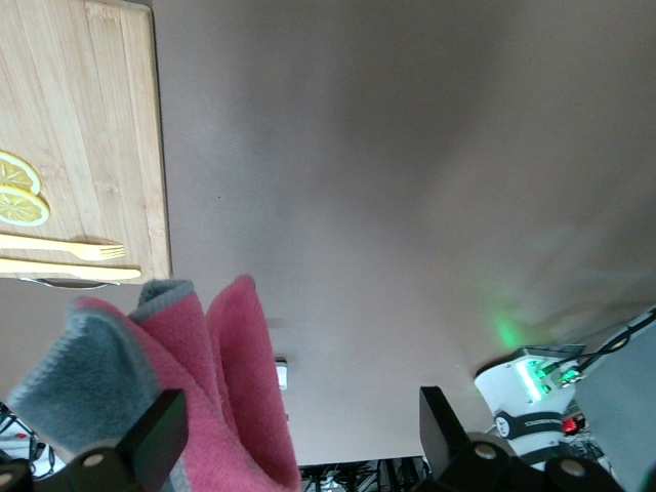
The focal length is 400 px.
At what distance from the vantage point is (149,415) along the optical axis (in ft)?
0.42

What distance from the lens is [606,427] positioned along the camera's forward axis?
0.75 metres

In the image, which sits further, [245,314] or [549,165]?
[549,165]

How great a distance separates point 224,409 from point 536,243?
0.50 metres

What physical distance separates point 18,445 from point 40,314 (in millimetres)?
600

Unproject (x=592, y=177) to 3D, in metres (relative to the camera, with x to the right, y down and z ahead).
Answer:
(0.312, -0.083, 0.468)

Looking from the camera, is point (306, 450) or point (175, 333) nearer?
point (175, 333)

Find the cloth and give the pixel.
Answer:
[220,374]

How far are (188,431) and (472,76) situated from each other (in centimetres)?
35.8

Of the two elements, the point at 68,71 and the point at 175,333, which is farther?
the point at 68,71

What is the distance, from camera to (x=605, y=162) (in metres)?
0.45

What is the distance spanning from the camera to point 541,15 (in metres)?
0.33

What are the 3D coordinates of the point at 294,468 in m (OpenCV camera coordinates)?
(-0.018, 0.110, 0.195)

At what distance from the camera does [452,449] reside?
112 mm

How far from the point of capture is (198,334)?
0.17 meters

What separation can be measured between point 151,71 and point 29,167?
16.0cm

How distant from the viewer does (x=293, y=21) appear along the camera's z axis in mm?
311

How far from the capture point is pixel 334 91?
0.35m
